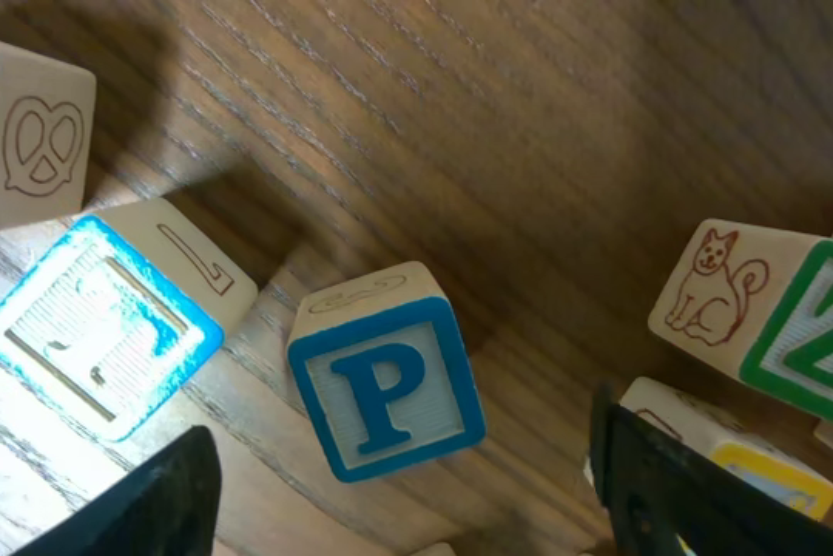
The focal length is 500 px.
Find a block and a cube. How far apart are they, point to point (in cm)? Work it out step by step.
Block: at (378, 362), depth ~ 8.6 cm
Cube: at (125, 308), depth ~ 8.1 cm
Gap across the image ~ 4.2 cm
Depth gap = 8.6 - 8.1 = 0.5 cm
Total distance = sqrt(gap across the image**2 + depth gap**2) = sqrt(4.2**2 + 0.5**2) = 4.2 cm
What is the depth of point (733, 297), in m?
0.099
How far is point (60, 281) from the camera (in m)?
0.079
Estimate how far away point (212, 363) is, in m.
0.116
